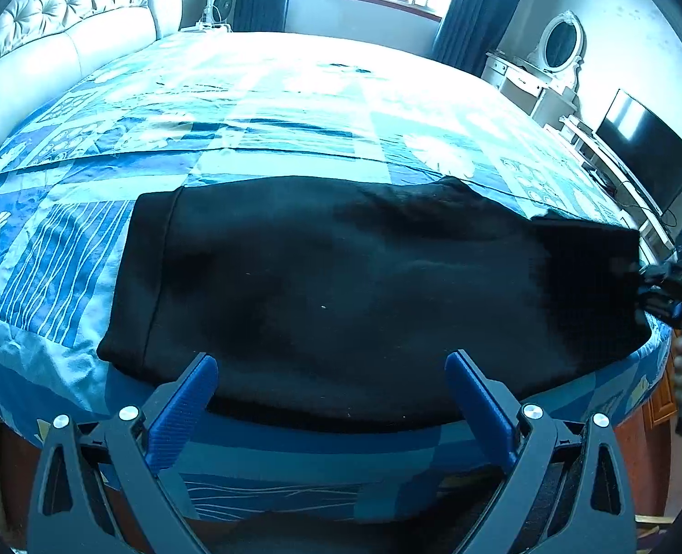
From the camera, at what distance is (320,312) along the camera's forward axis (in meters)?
0.16

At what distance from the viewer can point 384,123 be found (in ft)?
1.32

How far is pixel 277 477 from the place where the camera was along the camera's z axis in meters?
0.14

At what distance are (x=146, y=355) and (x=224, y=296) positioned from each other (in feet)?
0.20

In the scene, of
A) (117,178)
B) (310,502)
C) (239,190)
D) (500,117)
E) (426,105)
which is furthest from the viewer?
(500,117)

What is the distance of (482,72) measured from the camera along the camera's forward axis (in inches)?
85.83

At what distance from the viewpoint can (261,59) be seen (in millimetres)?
578

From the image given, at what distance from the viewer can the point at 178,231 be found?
16.9 cm

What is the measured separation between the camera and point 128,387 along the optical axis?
0.421 feet

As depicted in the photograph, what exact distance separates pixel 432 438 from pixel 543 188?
505 millimetres

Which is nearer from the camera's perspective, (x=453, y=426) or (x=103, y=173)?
(x=453, y=426)

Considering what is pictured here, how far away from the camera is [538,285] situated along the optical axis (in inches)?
8.82

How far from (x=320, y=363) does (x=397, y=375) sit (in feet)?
0.15

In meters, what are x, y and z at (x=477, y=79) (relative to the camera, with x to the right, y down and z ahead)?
(0.778, -1.107, 1.154)

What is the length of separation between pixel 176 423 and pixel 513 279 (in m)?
0.26

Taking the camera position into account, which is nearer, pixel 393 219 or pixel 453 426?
pixel 453 426

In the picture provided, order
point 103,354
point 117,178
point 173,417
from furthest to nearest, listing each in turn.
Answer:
point 117,178 > point 103,354 > point 173,417

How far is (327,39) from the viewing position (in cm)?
96.2

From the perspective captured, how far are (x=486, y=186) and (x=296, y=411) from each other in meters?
0.38

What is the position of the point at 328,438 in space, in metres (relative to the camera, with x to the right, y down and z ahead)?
(-0.006, 0.094, 0.144)

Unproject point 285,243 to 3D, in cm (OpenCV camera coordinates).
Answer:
(-3.6, -2.2, 18.1)

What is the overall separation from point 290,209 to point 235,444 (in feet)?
0.53

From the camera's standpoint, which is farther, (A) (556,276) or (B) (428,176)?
(B) (428,176)
